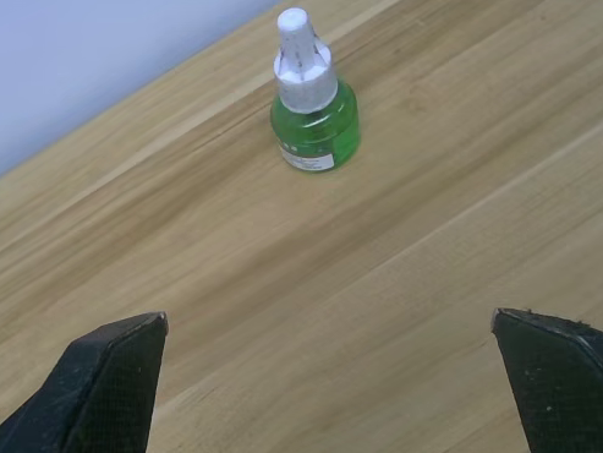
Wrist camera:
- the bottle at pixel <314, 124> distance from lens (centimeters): 25.3
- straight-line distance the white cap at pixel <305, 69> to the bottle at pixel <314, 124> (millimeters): 30
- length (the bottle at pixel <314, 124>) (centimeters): 7.1
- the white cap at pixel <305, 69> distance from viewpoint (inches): 9.1
